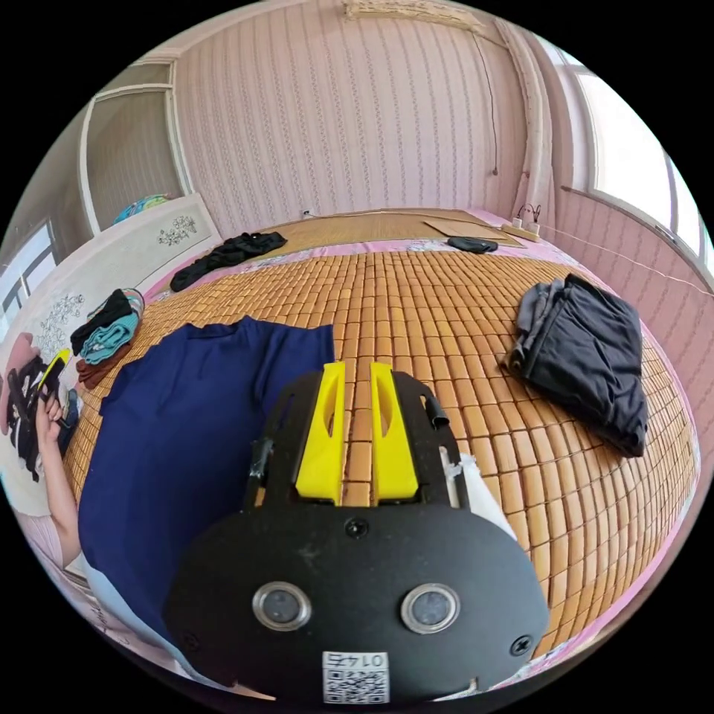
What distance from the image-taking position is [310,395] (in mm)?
91

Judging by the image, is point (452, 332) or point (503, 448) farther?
point (452, 332)

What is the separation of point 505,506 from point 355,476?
0.474 ft

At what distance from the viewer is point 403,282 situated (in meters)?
0.415

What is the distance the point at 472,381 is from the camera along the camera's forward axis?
9.32 inches

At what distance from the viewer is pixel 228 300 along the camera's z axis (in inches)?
19.29

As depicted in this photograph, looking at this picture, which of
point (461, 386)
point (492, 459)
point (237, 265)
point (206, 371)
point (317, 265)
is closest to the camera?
point (492, 459)

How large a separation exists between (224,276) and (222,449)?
71.6 centimetres

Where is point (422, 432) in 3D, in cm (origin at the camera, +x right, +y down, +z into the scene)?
(2.5, 2.6, 7.5)

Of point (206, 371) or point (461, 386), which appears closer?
point (461, 386)

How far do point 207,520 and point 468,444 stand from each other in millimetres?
281

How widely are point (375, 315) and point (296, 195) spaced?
5.032 feet

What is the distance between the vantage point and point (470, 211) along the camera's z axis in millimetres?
1116

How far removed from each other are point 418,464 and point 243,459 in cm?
20.8

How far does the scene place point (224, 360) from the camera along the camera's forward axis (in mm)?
310

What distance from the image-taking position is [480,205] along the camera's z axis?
1.167m

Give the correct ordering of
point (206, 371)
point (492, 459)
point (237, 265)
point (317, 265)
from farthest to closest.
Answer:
1. point (237, 265)
2. point (317, 265)
3. point (206, 371)
4. point (492, 459)

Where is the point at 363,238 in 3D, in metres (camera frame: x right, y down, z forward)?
(0.022, -0.455, 0.687)

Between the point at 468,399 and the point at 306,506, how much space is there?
0.732 feet

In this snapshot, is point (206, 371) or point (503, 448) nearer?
point (503, 448)

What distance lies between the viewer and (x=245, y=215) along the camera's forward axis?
4.255 feet

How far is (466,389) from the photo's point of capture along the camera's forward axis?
9.00 inches

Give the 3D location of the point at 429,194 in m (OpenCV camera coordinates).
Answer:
(0.527, -1.224, 1.175)
